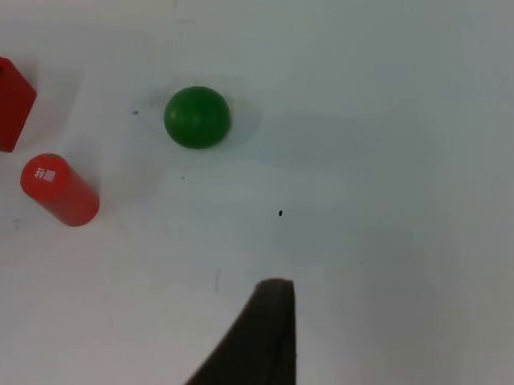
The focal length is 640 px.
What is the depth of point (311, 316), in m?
0.41
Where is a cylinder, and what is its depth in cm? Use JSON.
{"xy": [58, 189], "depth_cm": 38.5}
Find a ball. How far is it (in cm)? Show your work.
Position in the image: (197, 116)
Edge pixels: (164, 118), (231, 118)
Size in pixels = 231 - 164 = 67 px
Actual size ≈ 4.5 cm
Depth = focal length · actual size / size in pixels = 640 · 4.5 / 67 = 43.0 cm
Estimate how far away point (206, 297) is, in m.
0.42
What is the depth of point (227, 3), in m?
0.52
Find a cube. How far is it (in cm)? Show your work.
Position in the image: (6, 102)
Edge pixels: (11, 61), (11, 151)
Size in pixels = 151 - 61 = 90 px
Actual size ≈ 6.4 cm
Depth = focal length · actual size / size in pixels = 640 · 6.4 / 90 = 45.5 cm
